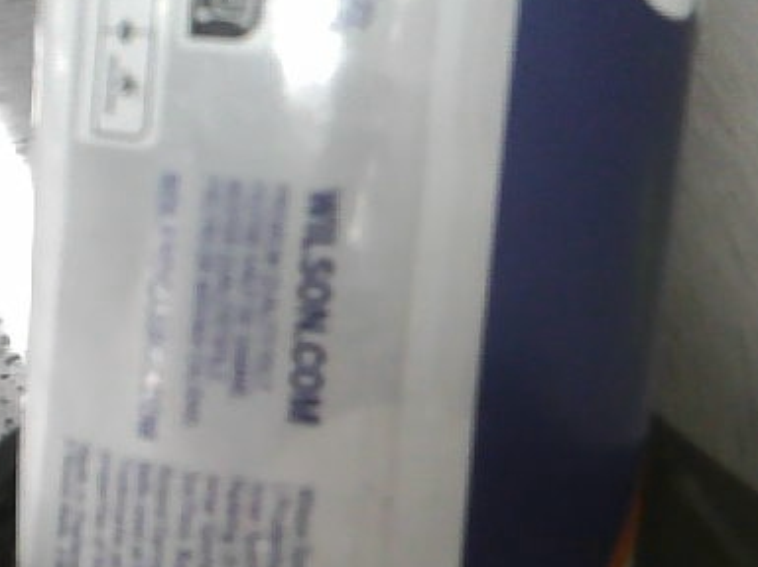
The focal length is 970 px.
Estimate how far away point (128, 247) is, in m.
0.091
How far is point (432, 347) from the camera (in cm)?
8.7
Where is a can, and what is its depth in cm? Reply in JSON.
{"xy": [365, 32], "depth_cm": 8.4}
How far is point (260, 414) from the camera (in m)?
0.088
